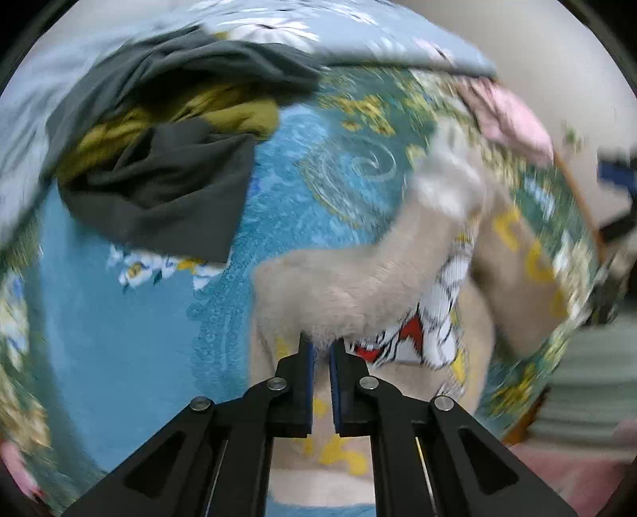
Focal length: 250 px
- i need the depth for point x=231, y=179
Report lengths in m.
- 0.257m
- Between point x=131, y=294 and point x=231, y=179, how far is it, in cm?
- 18.9cm
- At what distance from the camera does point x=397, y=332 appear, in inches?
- 8.4in
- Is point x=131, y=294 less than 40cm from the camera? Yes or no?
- Yes
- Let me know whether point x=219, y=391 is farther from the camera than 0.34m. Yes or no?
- No
